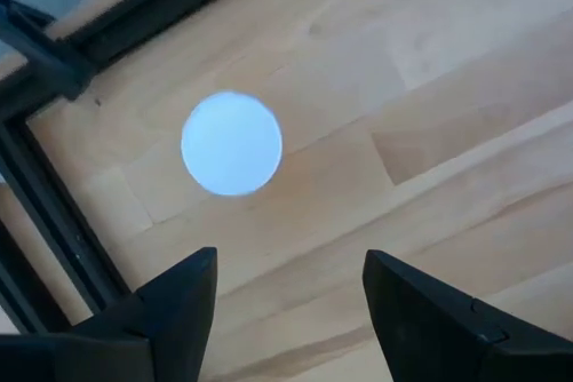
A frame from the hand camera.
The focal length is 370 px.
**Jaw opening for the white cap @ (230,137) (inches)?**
It's about 2 inches across.

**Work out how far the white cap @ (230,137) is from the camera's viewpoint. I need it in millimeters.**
Approximately 163 millimeters.

